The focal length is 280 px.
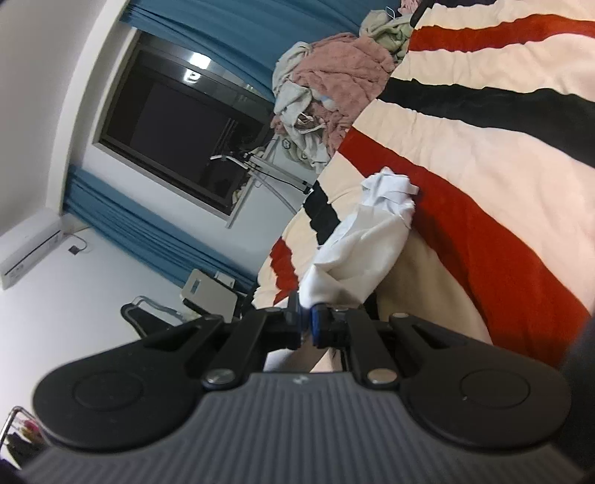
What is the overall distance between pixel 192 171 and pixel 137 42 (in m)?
1.280

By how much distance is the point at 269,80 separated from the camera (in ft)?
5.481

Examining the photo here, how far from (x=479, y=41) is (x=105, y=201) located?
2.699 meters

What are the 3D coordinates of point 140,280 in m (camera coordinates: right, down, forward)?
(-1.410, 0.435, 2.086)

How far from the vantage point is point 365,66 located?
3.748ft

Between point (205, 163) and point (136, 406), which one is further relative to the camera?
point (205, 163)

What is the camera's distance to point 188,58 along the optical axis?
173.0 cm

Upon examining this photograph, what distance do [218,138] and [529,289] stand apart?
222.4 centimetres

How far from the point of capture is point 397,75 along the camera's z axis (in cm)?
68.5

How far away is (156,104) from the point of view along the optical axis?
74.47 inches

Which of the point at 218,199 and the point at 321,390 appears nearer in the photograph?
the point at 321,390

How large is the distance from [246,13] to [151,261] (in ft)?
7.102

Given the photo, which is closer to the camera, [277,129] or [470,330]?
[470,330]

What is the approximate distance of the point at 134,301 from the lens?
183.8 cm

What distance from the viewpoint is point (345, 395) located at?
0.052m

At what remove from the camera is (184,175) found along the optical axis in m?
2.164

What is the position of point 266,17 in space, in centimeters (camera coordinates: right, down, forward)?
(-24.8, -147.5, 148.0)

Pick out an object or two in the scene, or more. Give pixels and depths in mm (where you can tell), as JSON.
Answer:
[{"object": "striped blanket", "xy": [483, 149], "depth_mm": 300}, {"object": "dark window", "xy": [179, 138]}]
